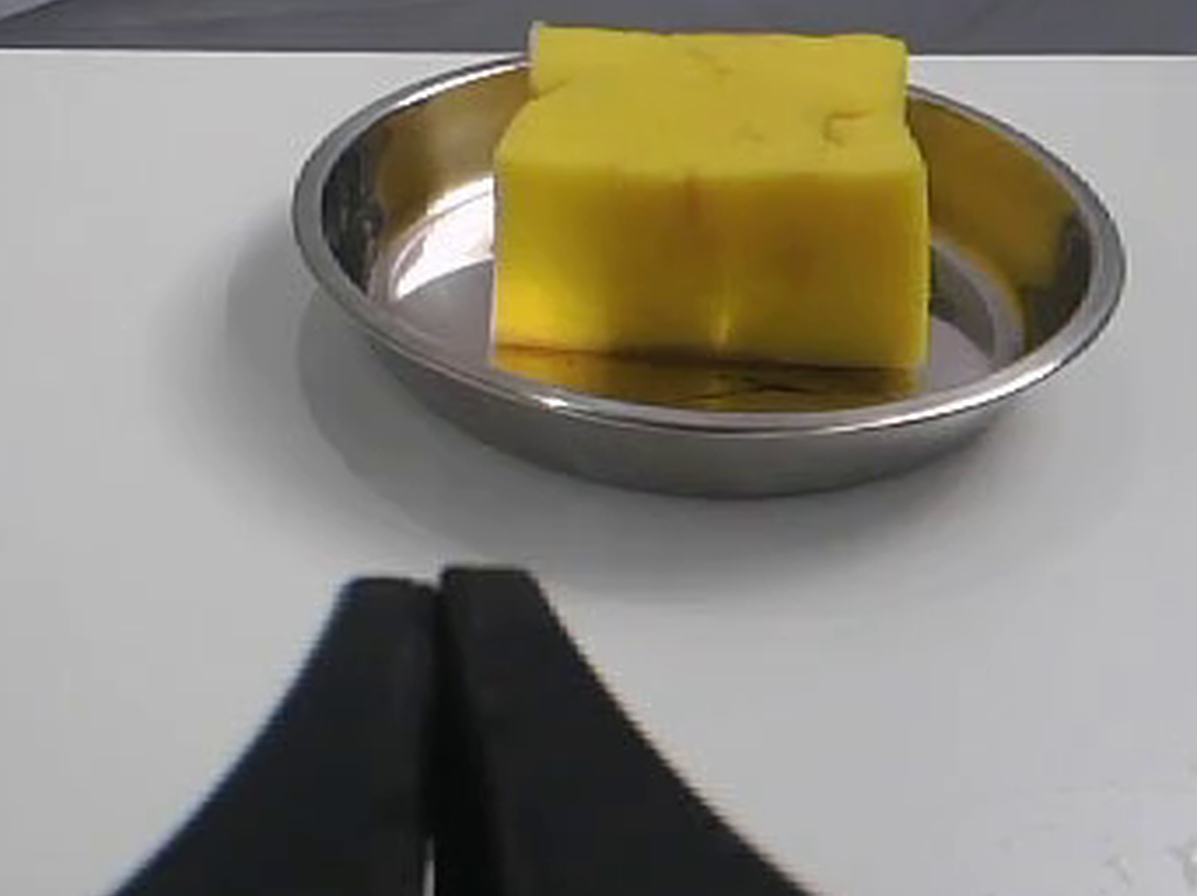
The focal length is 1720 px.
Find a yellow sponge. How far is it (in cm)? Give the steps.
Position in the image: (712, 194)
Opposite edges: (497, 192), (924, 202)
Apparent size = sqrt((924 - 497)^2 + (202 - 192)^2) = 427 px
Actual size: about 11.2 cm
Depth = focal length * actual size / apparent size = 1720 * 11.2 / 427 = 45.1 cm
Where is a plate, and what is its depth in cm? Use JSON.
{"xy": [400, 194], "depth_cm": 53.8}
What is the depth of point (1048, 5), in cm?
112.2
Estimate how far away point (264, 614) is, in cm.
39.6
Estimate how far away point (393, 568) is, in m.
0.410
